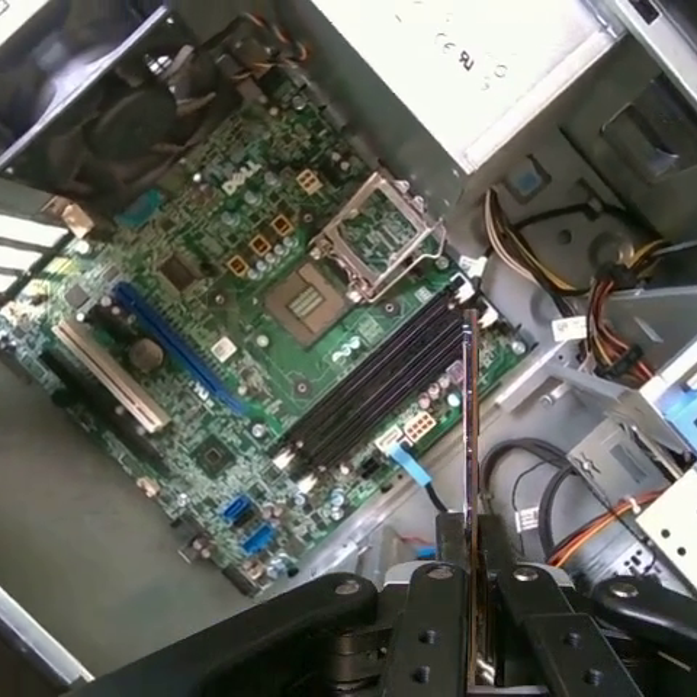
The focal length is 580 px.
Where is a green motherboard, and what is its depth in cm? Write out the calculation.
Pixel: (273, 267)
Edge pixels: (119, 462), (415, 204)
Size in the image = √((415 − 119)² + (462 − 204)²) = 393 px
True size ≈ 24.7 cm
Distance from the camera = focal length × true size / size in the image = 580 × 24.7 / 393 = 36.5 cm
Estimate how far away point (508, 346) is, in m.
0.37
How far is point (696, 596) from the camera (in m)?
0.23
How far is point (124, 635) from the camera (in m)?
0.28
